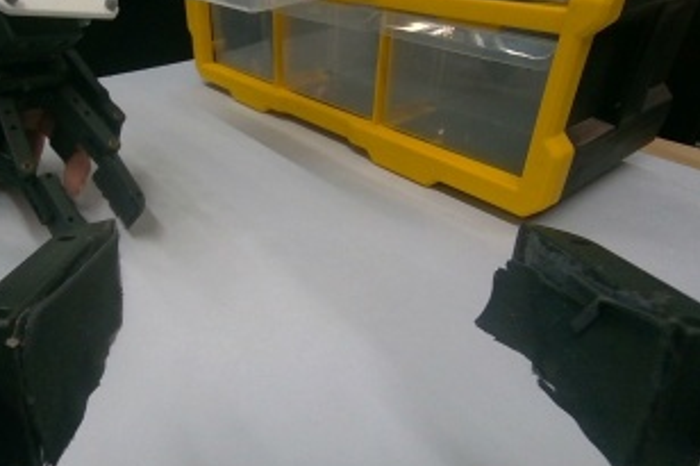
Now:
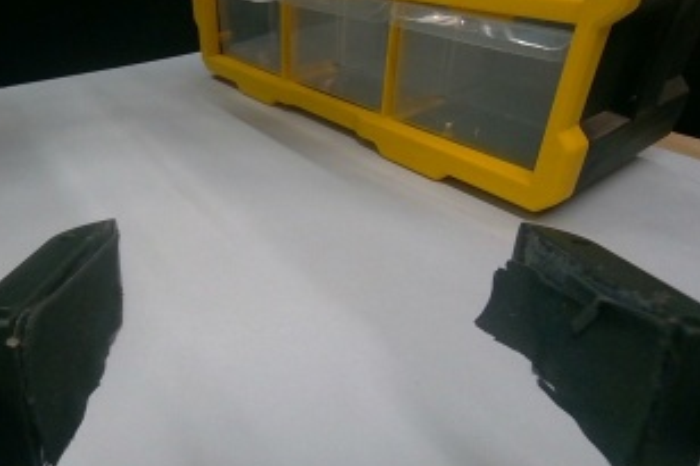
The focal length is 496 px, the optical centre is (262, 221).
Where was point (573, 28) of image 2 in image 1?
[557, 37]
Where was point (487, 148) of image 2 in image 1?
[476, 155]
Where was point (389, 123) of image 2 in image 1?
[380, 130]
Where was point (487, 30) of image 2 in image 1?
[474, 39]
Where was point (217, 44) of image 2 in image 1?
[210, 52]
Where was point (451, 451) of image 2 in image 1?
[442, 450]
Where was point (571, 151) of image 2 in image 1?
[557, 157]
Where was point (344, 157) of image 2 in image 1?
[336, 164]
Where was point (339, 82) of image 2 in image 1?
[331, 90]
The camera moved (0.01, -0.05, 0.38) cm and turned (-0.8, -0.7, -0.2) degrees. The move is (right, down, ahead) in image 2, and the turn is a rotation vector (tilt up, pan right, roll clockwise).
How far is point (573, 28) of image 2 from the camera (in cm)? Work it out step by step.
In image 1: (557, 37)
Lens distortion: small
Corrected for the turn = (557, 37) rotated by (0.8, 0.7, 0.2) degrees = (568, 29)
Shift in x = 568 − 573 = -5 px, too small to triangulate
Depth by eye ≈ 23.8 cm
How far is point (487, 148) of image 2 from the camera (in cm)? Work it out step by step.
In image 1: (476, 155)
Lens distortion: small
Corrected for the turn = (476, 155) rotated by (0.8, 0.7, 0.2) degrees = (484, 148)
Shift in x = 484 − 487 = -3 px, too small to triangulate
Depth by eye ≈ 30.4 cm
